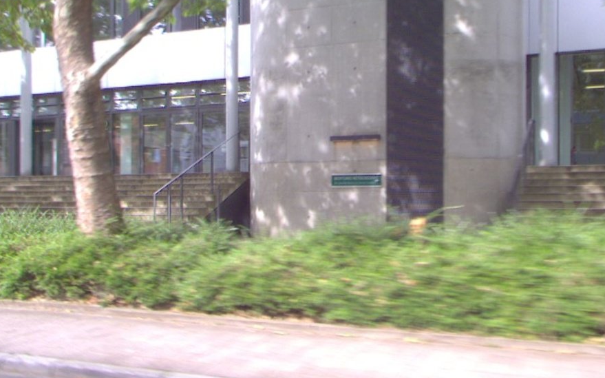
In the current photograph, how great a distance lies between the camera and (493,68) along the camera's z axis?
15.0m

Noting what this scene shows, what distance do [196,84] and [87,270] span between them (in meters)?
15.6

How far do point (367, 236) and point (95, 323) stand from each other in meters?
3.60

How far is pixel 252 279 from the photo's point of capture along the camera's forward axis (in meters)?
8.16

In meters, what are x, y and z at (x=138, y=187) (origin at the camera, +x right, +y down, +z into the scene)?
(-4.50, -0.04, 18.82)

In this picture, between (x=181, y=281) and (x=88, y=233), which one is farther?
(x=88, y=233)

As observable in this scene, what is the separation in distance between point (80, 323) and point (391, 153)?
29.8 feet

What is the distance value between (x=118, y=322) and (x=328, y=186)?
8.57m

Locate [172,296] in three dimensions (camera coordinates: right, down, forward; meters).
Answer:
(-1.69, 1.35, 8.91)

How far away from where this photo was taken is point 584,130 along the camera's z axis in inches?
1030

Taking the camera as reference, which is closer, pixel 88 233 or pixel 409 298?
pixel 409 298

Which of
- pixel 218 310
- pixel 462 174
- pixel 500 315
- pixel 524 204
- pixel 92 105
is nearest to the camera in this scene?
pixel 500 315

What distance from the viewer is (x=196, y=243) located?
397 inches

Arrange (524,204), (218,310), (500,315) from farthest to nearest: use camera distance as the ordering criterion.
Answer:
(524,204), (218,310), (500,315)

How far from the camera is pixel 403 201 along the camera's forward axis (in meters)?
15.5

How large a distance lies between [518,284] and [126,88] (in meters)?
20.7

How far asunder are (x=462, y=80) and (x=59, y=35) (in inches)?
345

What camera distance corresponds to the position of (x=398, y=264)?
7.99 metres

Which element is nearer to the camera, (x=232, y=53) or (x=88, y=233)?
(x=88, y=233)

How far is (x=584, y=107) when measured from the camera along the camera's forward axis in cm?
2614

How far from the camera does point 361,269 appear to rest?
8.38 meters

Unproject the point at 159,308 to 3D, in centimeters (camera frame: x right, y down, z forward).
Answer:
(-183, 147, 877)

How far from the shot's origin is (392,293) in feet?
24.3
